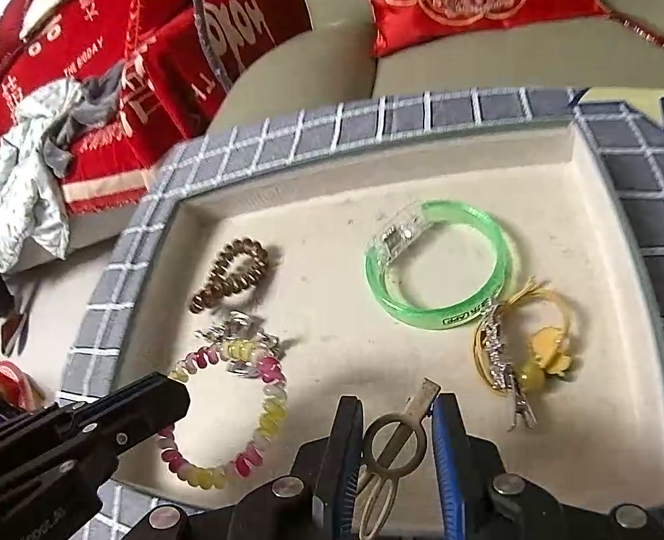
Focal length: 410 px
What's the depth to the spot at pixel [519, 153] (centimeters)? 22.7 centimeters
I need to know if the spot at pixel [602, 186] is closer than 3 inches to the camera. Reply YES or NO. NO
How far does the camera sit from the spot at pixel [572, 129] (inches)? 7.9 inches
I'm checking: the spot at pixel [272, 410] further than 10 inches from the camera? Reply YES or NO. NO
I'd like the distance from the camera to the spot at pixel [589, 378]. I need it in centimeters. 15.2 centimeters
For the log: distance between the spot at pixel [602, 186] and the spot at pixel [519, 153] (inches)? 2.6 inches
